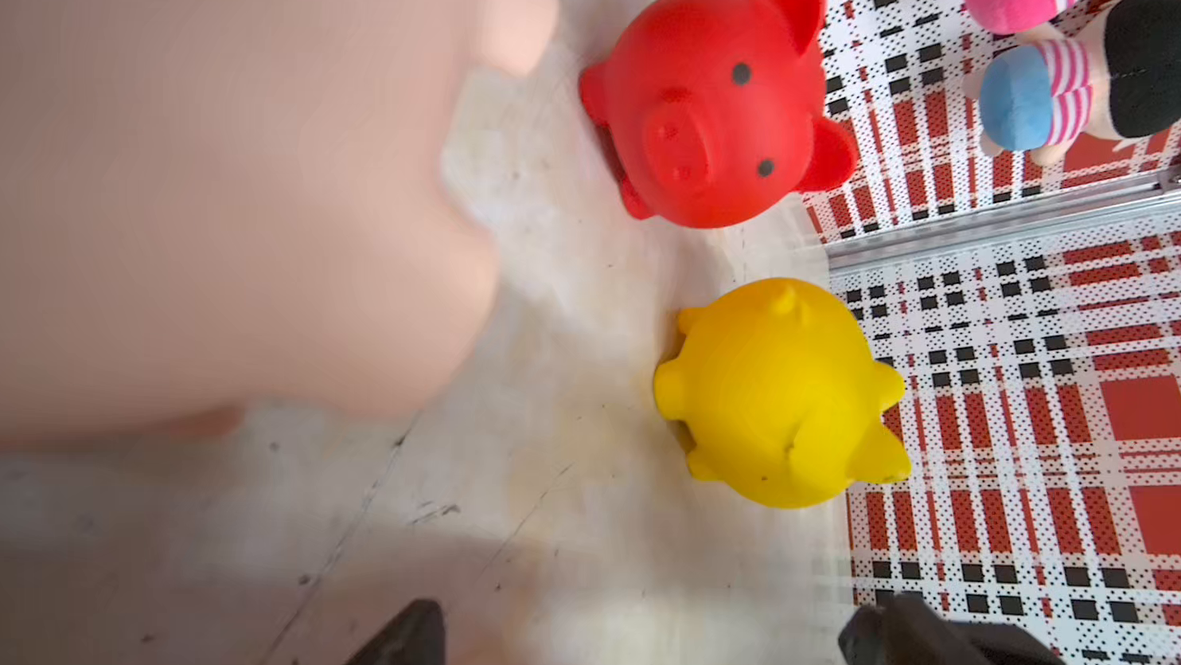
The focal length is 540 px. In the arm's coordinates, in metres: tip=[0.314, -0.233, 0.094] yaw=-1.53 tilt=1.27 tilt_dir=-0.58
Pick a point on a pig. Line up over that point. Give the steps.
Pig: at (703, 95)
Where the gripper would land: (362, 612)
Error right in the image ≈ 0.055 m
Error up in the image ≈ 0.171 m
Image right, in the arm's axes = (cos(yaw), sin(yaw)) = (cos(-1.53), sin(-1.53)) = (0.041, -0.999)
Image up, in the arm's axes = (-sin(yaw), cos(yaw)) = (0.999, 0.041)
Move = error right × image right + error up × image up = 0.055 × (0.041, -0.999) + 0.171 × (0.999, 0.041) = (0.173, -0.048) m
New position = tip + move = (0.314, -0.233) + (0.173, -0.048) = (0.487, -0.281) m
Length of the move = √(0.173² + (-0.048)²) = 0.180 m
Lined up already (within 0.02 m)? 0.180 ≥ 0.02, so no
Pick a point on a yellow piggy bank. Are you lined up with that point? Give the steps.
Yellow piggy bank: at (777, 388)
Where the gripper would land: (362, 612)
Error right in the image ≈ 0.139 m
Error up in the image ≈ 0.081 m
Image right, in the arm's axes = (cos(yaw), sin(yaw)) = (cos(-1.53), sin(-1.53)) = (0.041, -0.999)
Image up, in the arm's axes = (-sin(yaw), cos(yaw)) = (0.999, 0.041)
Move = error right × image right + error up × image up = 0.139 × (0.041, -0.999) + 0.081 × (0.999, 0.041) = (0.087, -0.136) m
New position = tip + move = (0.314, -0.233) + (0.087, -0.136) = (0.401, -0.369) m
Length of the move = √(0.087² + (-0.136)²) = 0.161 m
Lined up (within 0.02 m)? 0.161 ≥ 0.02, so no
